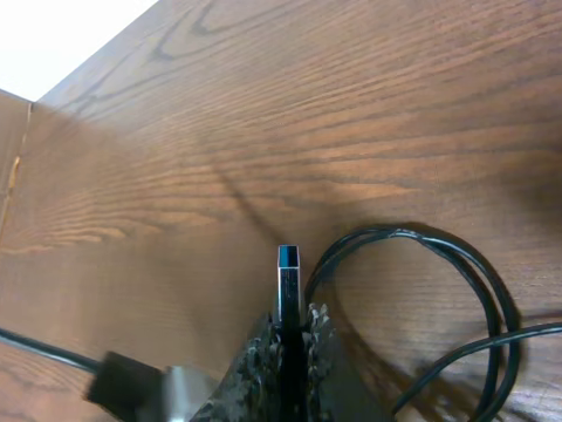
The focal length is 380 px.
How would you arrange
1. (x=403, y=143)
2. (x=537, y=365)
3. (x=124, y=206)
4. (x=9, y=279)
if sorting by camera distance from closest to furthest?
(x=537, y=365)
(x=403, y=143)
(x=124, y=206)
(x=9, y=279)

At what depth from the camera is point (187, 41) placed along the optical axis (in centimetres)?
46.6

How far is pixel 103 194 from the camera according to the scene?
519 millimetres

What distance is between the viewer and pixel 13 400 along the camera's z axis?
554 mm

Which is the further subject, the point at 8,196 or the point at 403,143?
the point at 8,196

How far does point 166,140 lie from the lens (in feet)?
1.456

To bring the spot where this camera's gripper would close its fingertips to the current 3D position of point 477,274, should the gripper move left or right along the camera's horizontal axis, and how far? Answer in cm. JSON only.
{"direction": "right", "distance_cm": 10.6}

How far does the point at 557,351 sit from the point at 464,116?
0.439 ft

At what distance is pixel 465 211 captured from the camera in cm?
21.5

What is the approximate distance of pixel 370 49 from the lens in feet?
0.931

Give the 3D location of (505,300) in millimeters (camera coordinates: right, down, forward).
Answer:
(114, 46, 192)

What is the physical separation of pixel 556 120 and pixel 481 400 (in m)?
0.149

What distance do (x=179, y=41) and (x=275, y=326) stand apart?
473 millimetres

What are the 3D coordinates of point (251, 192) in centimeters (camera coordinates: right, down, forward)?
(-2.6, -1.6, 33.2)

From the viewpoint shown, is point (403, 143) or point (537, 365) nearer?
point (537, 365)

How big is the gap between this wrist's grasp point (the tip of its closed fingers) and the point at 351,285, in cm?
16.2

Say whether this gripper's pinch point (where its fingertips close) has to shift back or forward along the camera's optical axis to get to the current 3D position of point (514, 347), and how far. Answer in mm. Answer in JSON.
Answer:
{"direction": "forward", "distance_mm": 89}

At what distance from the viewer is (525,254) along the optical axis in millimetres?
191

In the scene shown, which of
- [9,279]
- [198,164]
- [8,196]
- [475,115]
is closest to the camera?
[475,115]

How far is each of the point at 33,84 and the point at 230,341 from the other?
78.7 cm

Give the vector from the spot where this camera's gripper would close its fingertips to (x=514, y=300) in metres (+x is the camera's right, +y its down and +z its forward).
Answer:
(0.118, 0.011, 0.095)

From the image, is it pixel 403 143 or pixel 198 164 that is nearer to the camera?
pixel 403 143

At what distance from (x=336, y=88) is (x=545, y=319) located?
0.206m

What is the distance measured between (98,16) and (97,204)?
0.317 metres

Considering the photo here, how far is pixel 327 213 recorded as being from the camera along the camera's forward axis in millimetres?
275

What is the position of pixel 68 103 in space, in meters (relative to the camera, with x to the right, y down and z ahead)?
(-0.397, -0.200, 0.703)

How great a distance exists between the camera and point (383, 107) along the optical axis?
26.5 cm
